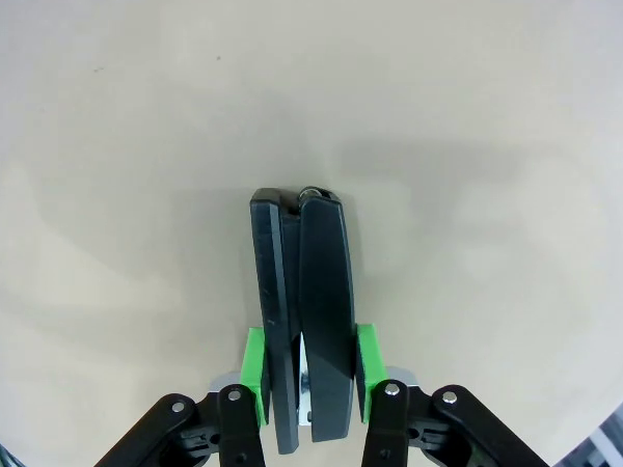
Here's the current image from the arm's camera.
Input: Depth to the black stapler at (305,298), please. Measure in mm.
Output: About 131 mm.
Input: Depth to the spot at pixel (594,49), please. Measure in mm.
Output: About 131 mm.
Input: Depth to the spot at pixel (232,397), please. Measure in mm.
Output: About 101 mm.
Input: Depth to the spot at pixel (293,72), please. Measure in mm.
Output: About 144 mm.
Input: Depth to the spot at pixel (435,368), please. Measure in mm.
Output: About 176 mm.
